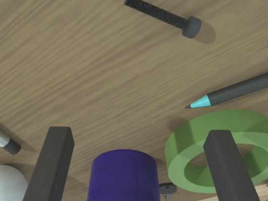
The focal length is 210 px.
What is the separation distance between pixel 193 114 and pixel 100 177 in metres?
0.104

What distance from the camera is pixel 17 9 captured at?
0.393ft

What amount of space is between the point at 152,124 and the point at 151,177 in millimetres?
55

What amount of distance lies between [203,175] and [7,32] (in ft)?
0.719

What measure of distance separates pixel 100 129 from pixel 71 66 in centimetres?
6.9

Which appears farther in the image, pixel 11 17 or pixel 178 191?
pixel 178 191

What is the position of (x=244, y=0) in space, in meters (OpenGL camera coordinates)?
(0.061, 0.055, -0.119)

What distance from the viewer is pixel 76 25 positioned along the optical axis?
0.415 ft

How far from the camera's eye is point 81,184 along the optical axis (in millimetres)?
262

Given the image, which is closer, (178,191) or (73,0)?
(73,0)

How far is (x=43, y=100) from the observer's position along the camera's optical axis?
0.547 ft

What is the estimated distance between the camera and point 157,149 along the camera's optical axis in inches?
8.41

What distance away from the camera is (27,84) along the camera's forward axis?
15.5 cm

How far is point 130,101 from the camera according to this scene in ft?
0.554

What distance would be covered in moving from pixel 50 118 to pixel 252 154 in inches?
7.84

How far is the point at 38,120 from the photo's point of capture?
7.13 inches

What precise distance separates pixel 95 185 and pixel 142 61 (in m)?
0.124

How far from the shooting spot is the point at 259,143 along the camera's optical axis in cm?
17.0

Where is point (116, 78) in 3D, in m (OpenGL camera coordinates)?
(-0.013, 0.016, -0.153)

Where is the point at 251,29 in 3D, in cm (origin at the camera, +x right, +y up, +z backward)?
(7.1, 4.3, -13.0)
